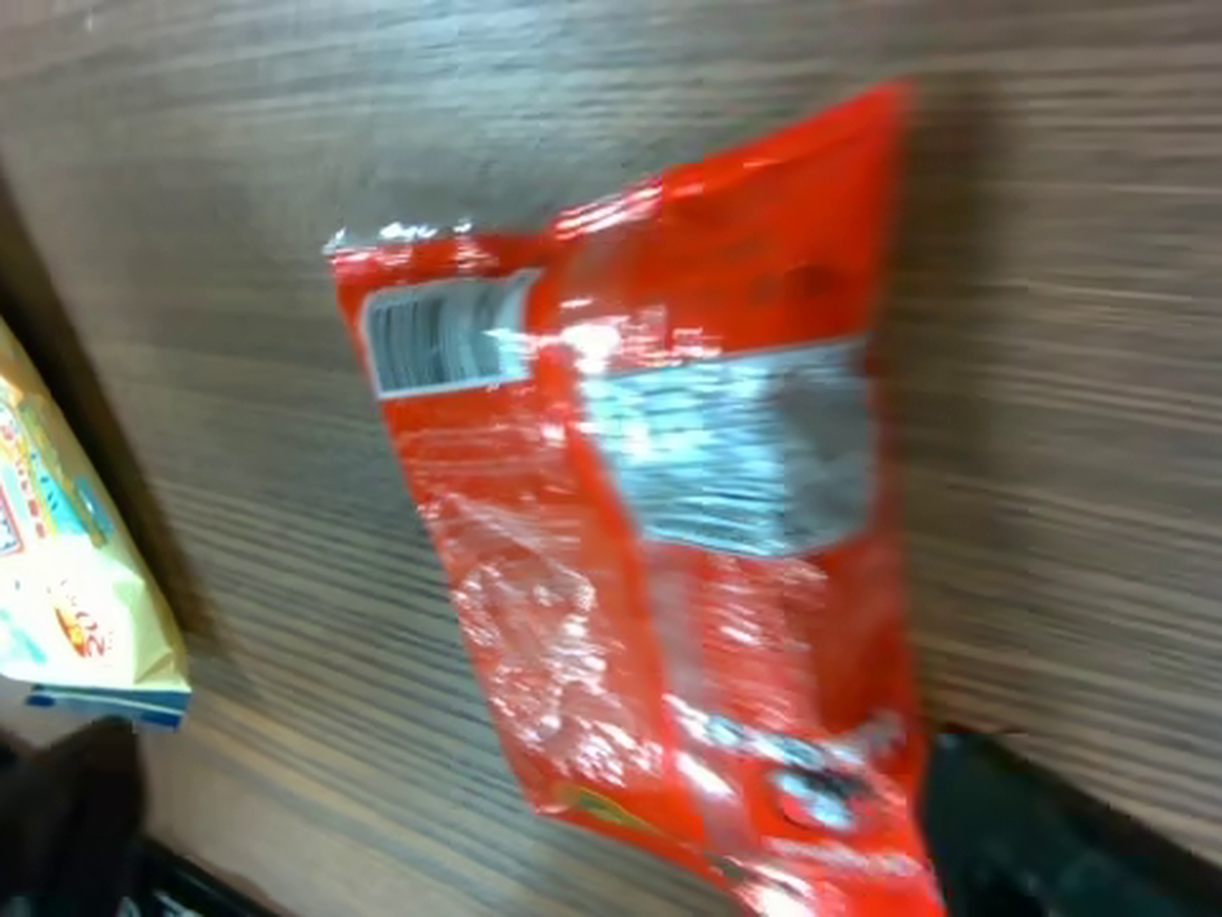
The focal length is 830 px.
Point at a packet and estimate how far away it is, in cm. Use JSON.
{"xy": [617, 357], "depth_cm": 12.5}
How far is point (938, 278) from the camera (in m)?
0.129
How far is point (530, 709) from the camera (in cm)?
17.4
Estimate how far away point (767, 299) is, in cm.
11.3
